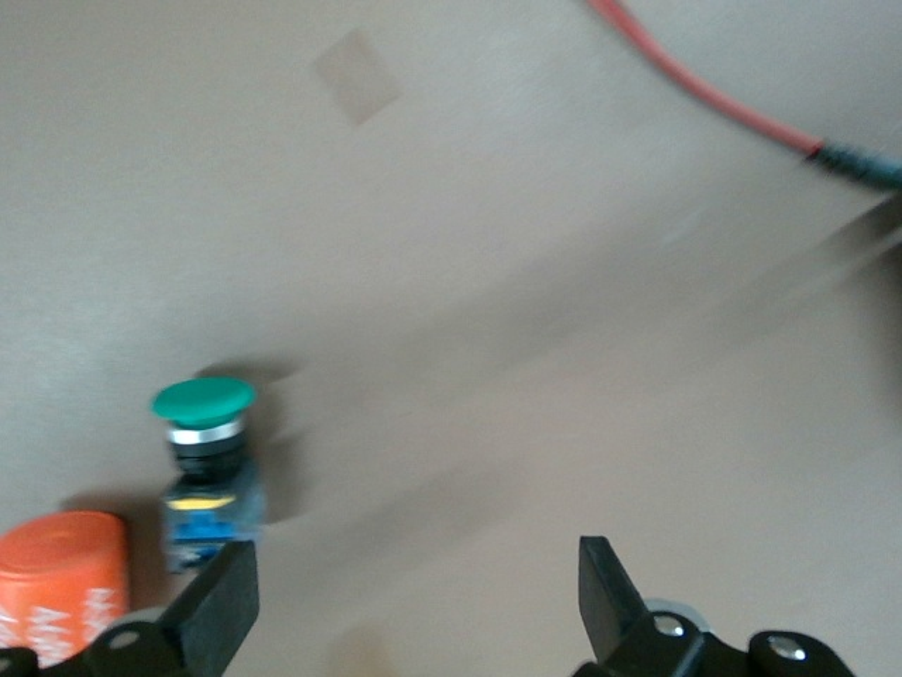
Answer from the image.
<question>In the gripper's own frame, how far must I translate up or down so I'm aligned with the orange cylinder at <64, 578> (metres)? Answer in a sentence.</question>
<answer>For the arm to point straight at the orange cylinder at <64, 578>, its up/down shift in the gripper's own frame is 0.039 m down.</answer>
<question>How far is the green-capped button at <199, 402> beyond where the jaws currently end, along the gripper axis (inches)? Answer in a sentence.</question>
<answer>The fingertips would draw level with the green-capped button at <199, 402> after a forward move of 2.1 in.</answer>
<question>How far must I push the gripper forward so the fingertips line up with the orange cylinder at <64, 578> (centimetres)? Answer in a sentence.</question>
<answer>Only counting the approach direction, the orange cylinder at <64, 578> is forward of the fingertip plane by 5.5 cm.</answer>
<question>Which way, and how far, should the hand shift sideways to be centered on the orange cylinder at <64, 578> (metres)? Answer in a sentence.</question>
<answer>I need to move sideways to line up with the orange cylinder at <64, 578>, and the move is 0.150 m left.</answer>
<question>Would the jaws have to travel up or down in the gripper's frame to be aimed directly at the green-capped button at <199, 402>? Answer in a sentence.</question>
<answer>In the gripper frame, pointing straight at the green-capped button at <199, 402> requires the gripper to move up.</answer>
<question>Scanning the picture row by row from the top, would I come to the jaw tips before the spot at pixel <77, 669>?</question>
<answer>Yes.</answer>
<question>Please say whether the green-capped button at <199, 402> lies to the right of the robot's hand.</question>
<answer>no</answer>
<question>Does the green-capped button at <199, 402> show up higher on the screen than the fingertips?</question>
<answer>Yes.</answer>
